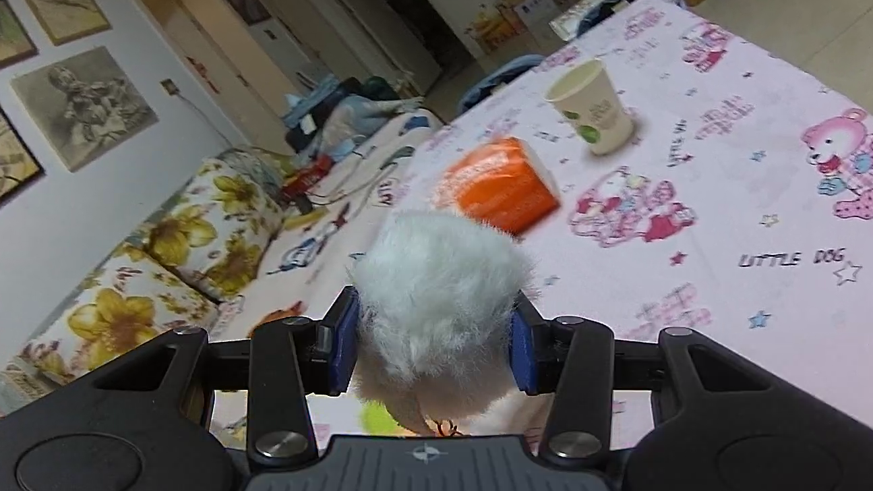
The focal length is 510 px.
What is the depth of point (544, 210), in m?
0.429
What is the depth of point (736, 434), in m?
0.053
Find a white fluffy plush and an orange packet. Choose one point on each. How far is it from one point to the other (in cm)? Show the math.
White fluffy plush: pixel (438, 281), depth ≈ 11.7 cm
Orange packet: pixel (498, 184), depth ≈ 43.2 cm
Difference in the image plane ≈ 6.1 cm
Depth difference = 43.2 - 11.7 = 31.5 cm
Straight-line distance = sqrt(difference in the image plane^2 + depth difference^2) = sqrt(6.1^2 + 31.5^2) = 32.1 cm
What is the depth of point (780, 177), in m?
0.255
